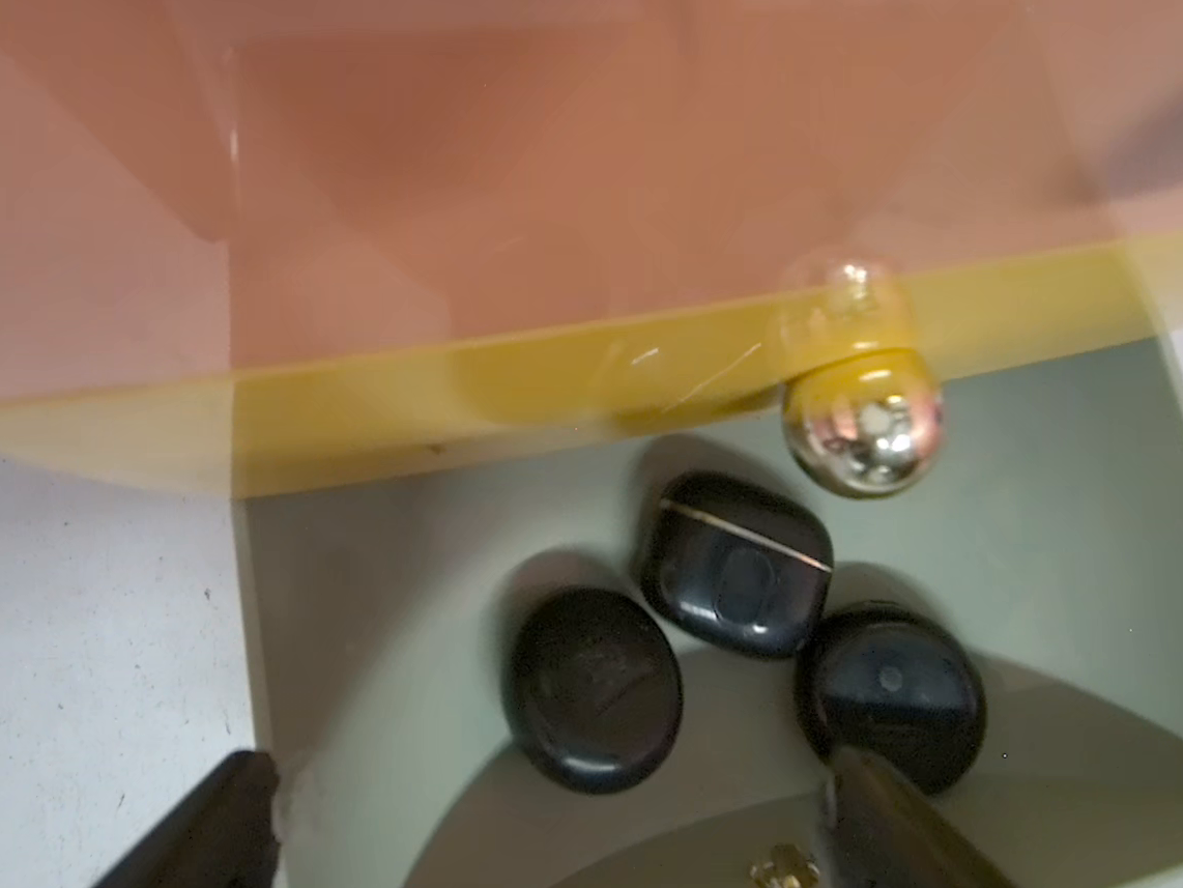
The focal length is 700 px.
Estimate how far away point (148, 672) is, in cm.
21.2
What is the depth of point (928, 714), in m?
0.20
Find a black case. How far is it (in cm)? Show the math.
Pixel: (742, 555)
Edges: (650, 536), (825, 595)
Size in the image = √((825 − 650)² + (595 − 536)²) = 185 px
Physical size ≈ 5.2 cm
Distance from the camera = focal length × physical size / size in the image = 700 × 5.2 / 185 = 19.7 cm
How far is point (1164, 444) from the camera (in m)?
0.17
